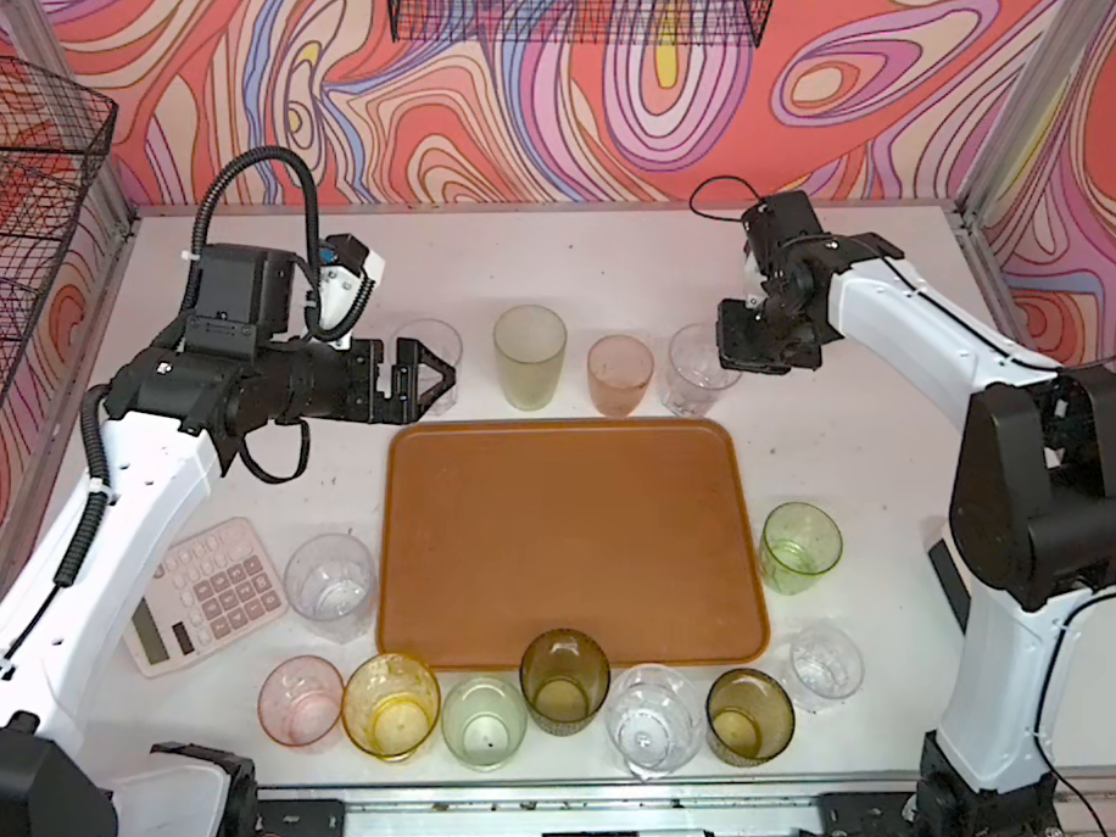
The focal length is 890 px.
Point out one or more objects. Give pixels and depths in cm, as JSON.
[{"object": "small clear glass", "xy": [826, 667], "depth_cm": 83.4}, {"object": "frosted pale green tumbler", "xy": [533, 338], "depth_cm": 96.6}, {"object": "frosted pink tumbler", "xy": [619, 367], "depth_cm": 101.8}, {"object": "pink white calculator", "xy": [218, 585], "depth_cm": 88.1}, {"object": "yellow glass front", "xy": [391, 704], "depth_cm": 82.4}, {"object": "olive glass", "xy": [749, 719], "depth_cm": 81.6}]
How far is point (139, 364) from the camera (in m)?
0.556
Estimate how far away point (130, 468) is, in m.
0.502
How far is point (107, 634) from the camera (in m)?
0.461
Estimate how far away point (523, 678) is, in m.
0.758
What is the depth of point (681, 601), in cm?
88.7
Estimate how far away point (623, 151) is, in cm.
121.3
